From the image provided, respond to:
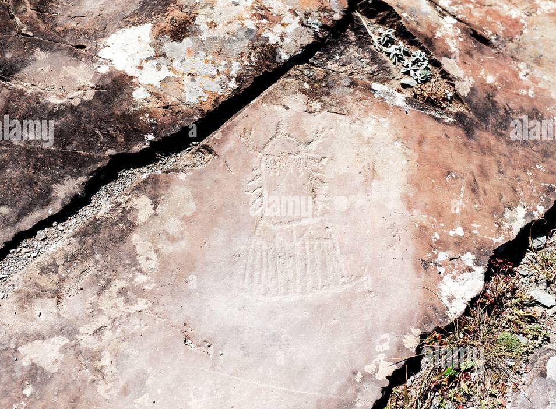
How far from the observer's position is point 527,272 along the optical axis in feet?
8.10

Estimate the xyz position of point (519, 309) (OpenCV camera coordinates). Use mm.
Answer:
(1213, 526, 2424)

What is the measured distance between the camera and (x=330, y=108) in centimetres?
241

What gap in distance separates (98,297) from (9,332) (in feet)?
1.21

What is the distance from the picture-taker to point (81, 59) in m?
2.39

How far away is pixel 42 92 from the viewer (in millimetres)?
2306

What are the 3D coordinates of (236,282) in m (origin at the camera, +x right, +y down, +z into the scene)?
(-0.18, 0.34, 2.11)

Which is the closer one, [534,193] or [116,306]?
[116,306]

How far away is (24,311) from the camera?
1995mm

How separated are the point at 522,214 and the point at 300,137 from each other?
1.14 meters

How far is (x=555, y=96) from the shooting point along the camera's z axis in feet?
8.64

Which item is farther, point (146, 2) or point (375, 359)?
point (146, 2)

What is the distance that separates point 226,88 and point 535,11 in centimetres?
181

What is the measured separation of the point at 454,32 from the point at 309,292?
1615 millimetres

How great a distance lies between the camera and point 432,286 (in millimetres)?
2213

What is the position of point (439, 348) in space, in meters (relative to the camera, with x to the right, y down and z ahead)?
(0.74, 0.67, 2.22)

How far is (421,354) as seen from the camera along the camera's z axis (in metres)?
2.18

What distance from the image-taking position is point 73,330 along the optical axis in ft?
6.54

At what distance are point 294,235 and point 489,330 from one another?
3.46ft

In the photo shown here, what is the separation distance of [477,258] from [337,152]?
82 cm
